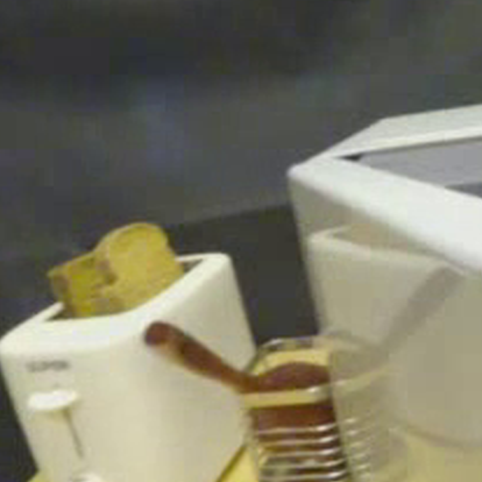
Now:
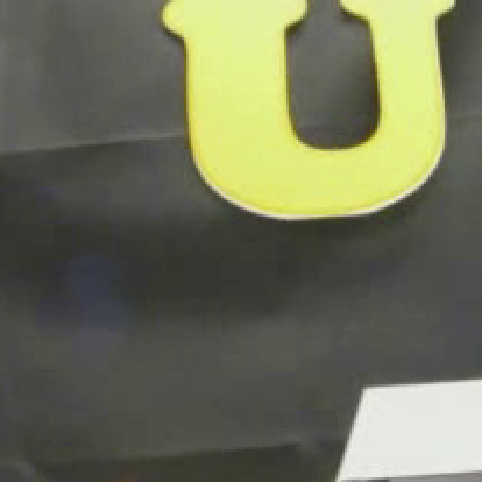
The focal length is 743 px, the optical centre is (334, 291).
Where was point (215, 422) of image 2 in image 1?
[251, 179]
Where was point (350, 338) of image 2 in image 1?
[377, 89]
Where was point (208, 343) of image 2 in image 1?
[237, 110]
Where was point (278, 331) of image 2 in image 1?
[305, 89]
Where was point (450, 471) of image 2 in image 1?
[411, 138]
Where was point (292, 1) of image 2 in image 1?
out of view
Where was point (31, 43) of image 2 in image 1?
out of view
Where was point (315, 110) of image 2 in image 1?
out of view
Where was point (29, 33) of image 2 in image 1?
out of view
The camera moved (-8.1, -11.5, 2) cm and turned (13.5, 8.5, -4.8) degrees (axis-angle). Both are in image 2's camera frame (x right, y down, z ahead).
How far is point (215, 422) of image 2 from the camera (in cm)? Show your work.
Match in image 1: (251, 179)
Lens distortion: too large to triangulate
Depth ≈ 78.4 cm
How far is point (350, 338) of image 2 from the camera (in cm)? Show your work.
Match in image 1: (377, 89)
Lens distortion: too large to triangulate
Depth ≈ 81.1 cm
